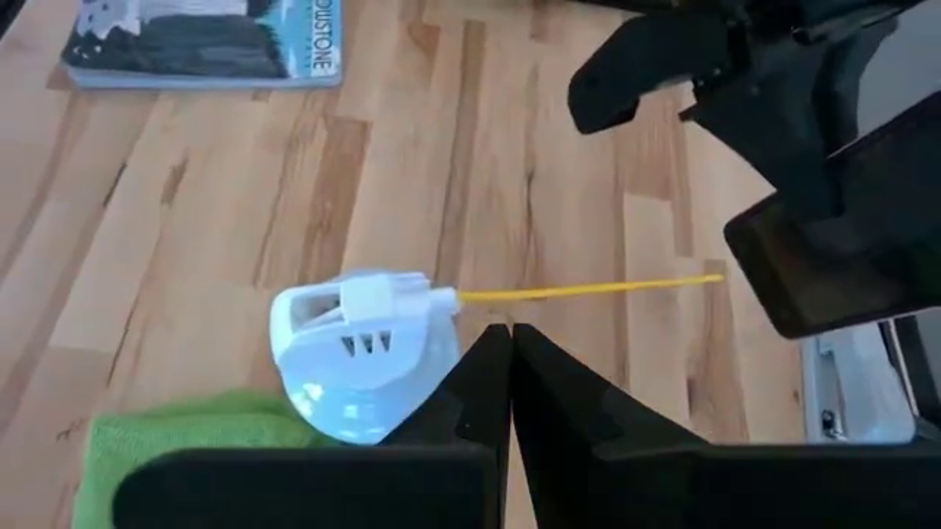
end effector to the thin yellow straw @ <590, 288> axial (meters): 0.24
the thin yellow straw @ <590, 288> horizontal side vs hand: right
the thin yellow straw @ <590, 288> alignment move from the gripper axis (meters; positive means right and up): [0.09, -0.09]
